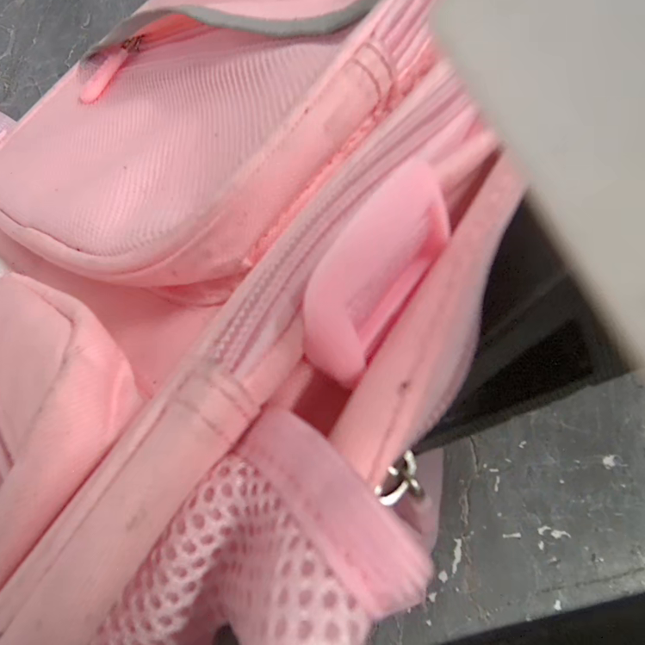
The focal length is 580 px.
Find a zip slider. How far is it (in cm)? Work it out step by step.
Location: (127, 46)
Endpoints: (81, 102), (134, 36)
Size in the image = √((134 - 81)² + (102 - 36)²) = 85 px
True size ≈ 3.7 cm
Distance from the camera = focal length · true size / size in the image = 580 · 3.7 / 85 = 25.2 cm
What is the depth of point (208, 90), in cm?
20.6
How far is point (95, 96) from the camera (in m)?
0.26
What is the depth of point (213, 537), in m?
0.09
